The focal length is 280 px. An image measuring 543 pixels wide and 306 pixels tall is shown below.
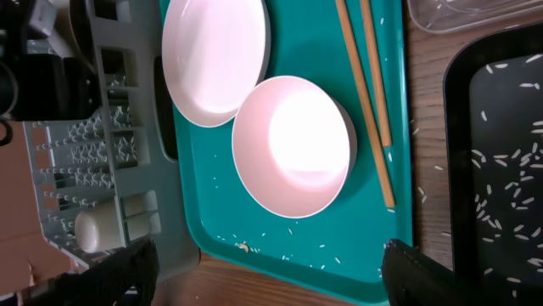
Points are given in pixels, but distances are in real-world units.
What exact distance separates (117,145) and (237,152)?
0.175m

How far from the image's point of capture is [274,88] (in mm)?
246

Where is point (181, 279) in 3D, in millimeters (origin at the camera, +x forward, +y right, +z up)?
(463, -149, -215)

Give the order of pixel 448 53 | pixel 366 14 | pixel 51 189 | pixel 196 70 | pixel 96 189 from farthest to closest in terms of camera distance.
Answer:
pixel 51 189 > pixel 96 189 > pixel 196 70 > pixel 366 14 > pixel 448 53

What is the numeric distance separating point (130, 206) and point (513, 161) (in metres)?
0.384

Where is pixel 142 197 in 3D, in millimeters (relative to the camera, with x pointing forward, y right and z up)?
(363, -167, -61)

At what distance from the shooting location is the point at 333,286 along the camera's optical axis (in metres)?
0.261

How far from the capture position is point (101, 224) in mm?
347

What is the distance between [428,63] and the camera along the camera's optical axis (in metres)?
0.200

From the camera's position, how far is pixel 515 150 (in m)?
0.173

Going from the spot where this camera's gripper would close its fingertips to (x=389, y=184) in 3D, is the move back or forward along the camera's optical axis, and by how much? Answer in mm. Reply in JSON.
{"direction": "forward", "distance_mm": 128}

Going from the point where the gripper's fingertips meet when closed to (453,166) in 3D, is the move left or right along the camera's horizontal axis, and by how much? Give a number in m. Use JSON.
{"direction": "right", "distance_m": 0.112}

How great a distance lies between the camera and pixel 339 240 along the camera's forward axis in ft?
0.856

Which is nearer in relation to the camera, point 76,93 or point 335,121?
point 335,121

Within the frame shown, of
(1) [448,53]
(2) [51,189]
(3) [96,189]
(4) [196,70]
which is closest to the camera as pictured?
(1) [448,53]

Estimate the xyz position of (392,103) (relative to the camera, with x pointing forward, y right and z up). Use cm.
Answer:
(21.4, 9.6, 3.8)

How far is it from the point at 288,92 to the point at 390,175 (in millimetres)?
114

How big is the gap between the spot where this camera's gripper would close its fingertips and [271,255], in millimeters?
242

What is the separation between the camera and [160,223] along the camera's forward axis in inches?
14.76

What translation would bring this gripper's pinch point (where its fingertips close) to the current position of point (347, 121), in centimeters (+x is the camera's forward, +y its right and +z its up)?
(12.8, 6.4, 5.9)

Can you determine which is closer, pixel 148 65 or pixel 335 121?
pixel 335 121

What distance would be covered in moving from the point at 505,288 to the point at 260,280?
240mm

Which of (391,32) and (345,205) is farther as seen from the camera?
(345,205)

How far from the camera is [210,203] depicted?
0.380 m

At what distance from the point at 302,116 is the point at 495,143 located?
147 mm

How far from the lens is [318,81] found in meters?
0.255

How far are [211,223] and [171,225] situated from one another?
57 mm
